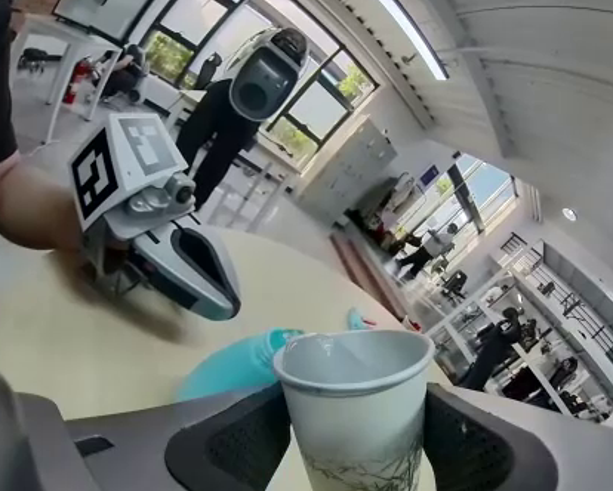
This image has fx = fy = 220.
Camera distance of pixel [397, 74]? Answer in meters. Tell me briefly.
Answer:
In this image, the depth of pixel [397, 74] is roughly 3.15 m.
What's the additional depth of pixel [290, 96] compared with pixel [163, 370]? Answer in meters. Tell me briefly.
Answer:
The depth of pixel [290, 96] exceeds that of pixel [163, 370] by 3.33 m.
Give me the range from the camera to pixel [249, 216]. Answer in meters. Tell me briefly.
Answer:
Relative to the camera, pixel [249, 216] sits at a depth of 2.51 m.
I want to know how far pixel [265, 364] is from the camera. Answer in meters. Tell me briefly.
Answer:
Measured from the camera, pixel [265, 364] is 0.12 m away.
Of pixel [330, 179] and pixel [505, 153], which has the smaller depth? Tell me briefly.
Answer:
Between pixel [330, 179] and pixel [505, 153], the one more in the foreground is pixel [505, 153].
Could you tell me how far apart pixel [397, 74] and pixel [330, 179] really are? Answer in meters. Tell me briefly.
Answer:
The straight-line distance between pixel [397, 74] and pixel [330, 179] is 2.16 m.
